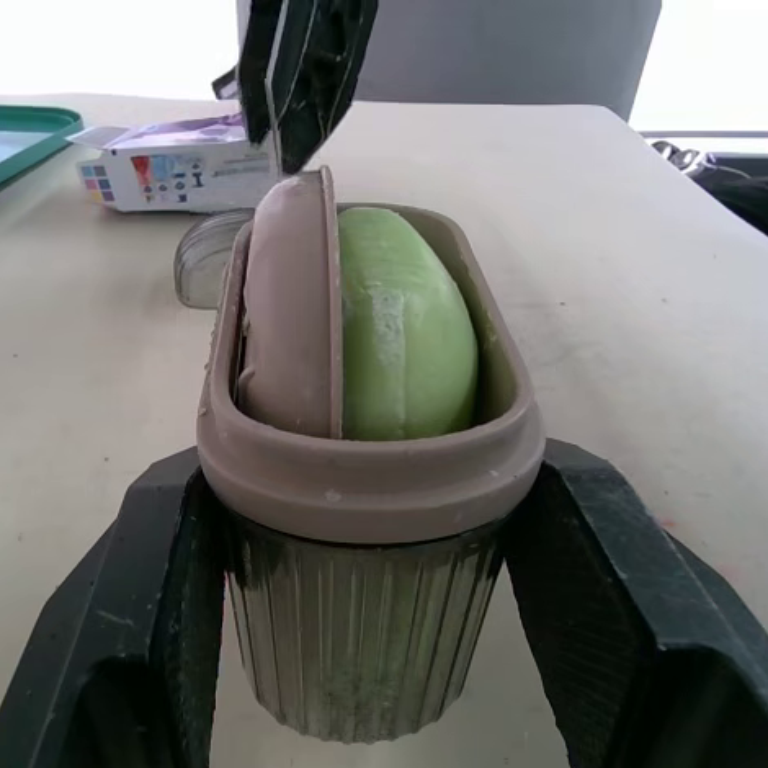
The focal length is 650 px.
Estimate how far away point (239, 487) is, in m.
0.069
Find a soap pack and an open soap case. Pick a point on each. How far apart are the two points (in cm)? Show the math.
Soap pack: at (182, 156), depth ≈ 33.5 cm
Open soap case: at (360, 639), depth ≈ 8.2 cm
Gap across the image ≈ 16.9 cm
Depth gap = 33.5 − 8.2 = 25.3 cm
Distance = √(gap across the image² + depth gap²) = √(16.9² + 25.3²) = 30.4 cm
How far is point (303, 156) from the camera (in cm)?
22.7
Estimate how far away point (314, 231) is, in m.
0.080
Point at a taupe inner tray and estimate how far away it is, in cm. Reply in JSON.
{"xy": [291, 312], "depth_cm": 7.5}
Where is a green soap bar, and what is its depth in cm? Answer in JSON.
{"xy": [409, 327], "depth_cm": 7.6}
